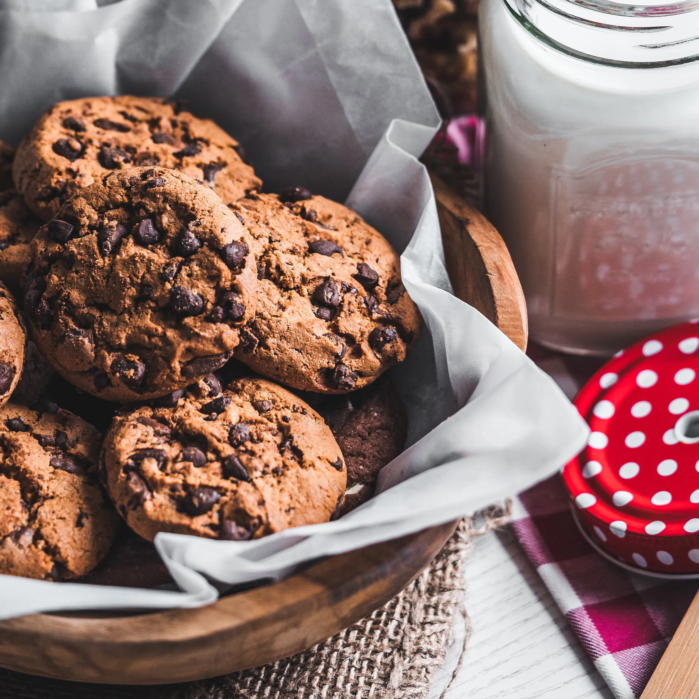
(1) How far are the chocolate chip cookie seen at (122, 147) and the chocolate chip seen at (205, 364) from each other?
Solution: around 9.2 centimetres
(2) Say which is more distant from the camera: the chocolate chip cookie seen at (122, 147) or the chocolate chip seen at (205, 364).
Solution: the chocolate chip cookie
(3) In actual size, not how it looks in the picture, is the chocolate chip seen at (205, 364) or the chocolate chip cookie seen at (122, 147) bigger?
Solution: the chocolate chip cookie
